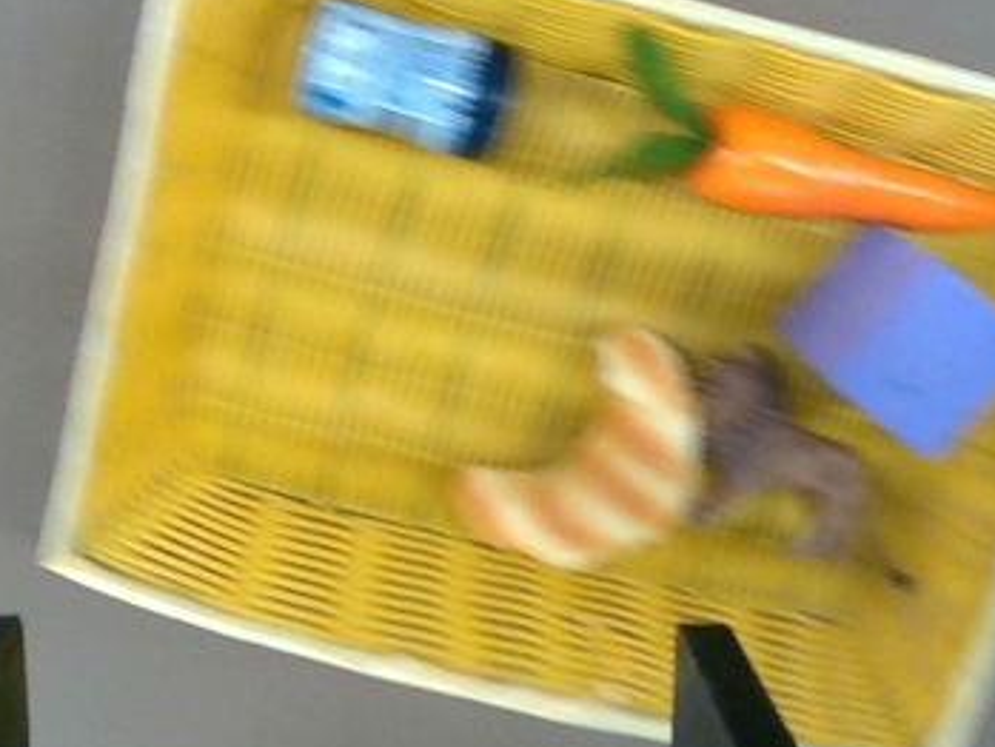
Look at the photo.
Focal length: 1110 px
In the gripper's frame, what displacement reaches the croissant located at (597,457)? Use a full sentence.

The gripper should go 3.2 inches right, 2.6 inches down and 11.8 inches forward.

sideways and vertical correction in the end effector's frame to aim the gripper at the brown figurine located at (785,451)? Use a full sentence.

It's 6.4 inches right and 2.5 inches down in the gripper's frame.

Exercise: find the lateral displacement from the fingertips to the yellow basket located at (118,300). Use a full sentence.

The left-right offset of the yellow basket located at (118,300) with respect to the end effector is 4.1 inches left.

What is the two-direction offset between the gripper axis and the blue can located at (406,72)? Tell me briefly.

It's 0.1 inches right and 3.7 inches up.

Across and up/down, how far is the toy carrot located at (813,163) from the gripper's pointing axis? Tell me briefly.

Shift 6.5 inches right and 2.4 inches up.

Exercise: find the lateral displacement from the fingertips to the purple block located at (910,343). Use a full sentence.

The left-right offset of the purple block located at (910,343) with respect to the end effector is 7.8 inches right.

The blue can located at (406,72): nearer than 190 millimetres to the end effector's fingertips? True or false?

false

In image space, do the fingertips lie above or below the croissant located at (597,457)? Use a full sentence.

In the shot, the fingertips are below the croissant located at (597,457).

